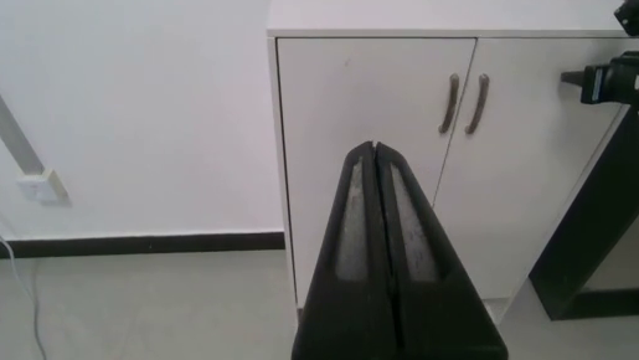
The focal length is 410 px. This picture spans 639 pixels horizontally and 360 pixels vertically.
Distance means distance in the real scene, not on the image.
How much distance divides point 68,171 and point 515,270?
99.9 centimetres

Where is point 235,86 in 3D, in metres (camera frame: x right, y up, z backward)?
(-0.163, 0.184, -0.808)

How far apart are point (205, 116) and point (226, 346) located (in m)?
0.544

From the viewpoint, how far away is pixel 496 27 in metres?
0.466

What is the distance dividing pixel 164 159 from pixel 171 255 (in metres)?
0.339

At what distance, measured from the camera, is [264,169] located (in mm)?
964

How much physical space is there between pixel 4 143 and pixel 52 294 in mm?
422

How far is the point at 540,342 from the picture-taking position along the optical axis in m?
0.991

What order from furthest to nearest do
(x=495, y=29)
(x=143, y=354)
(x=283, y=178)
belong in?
1. (x=143, y=354)
2. (x=283, y=178)
3. (x=495, y=29)

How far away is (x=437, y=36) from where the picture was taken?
47.0 centimetres

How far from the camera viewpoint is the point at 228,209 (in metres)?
1.049

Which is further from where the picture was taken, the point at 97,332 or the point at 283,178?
the point at 97,332

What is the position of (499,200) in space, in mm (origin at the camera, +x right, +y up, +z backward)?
(307, -34, -677)

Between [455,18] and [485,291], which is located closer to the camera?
[455,18]

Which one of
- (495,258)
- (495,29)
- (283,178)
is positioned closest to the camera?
(495,29)

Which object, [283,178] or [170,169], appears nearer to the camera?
[283,178]

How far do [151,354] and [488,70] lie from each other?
3.084 feet

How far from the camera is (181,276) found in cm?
110.4

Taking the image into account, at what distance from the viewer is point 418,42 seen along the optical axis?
47.3cm

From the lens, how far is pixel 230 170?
0.961m

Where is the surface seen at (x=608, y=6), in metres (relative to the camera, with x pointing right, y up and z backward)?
(0.398, 0.238, -0.532)

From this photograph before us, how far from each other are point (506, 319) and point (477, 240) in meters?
0.407

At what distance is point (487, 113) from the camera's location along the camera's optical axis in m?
0.551
